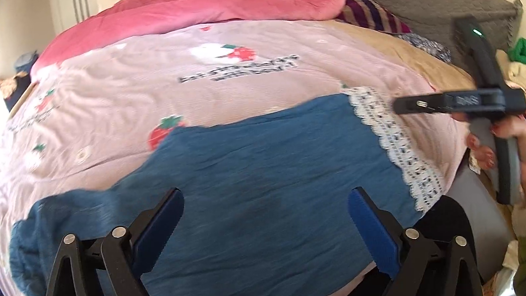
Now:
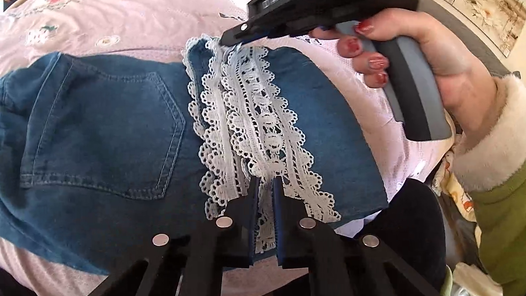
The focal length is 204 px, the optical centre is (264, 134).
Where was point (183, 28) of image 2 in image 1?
[141, 116]
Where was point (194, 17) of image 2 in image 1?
[150, 96]
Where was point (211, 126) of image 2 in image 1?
hidden
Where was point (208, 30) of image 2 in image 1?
[165, 109]
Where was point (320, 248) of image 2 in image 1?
on the gripper
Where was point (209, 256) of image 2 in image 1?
on the gripper
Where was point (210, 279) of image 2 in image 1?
on the gripper
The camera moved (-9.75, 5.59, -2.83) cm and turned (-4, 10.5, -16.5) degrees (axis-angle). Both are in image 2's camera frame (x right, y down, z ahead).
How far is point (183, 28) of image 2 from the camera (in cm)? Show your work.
In image 1: (141, 116)
Lens distortion: too large to triangulate
Estimated depth ≈ 26.8 cm
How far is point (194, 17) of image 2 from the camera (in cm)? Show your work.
In image 1: (150, 96)
Lens distortion: too large to triangulate
Estimated depth ≈ 30.5 cm
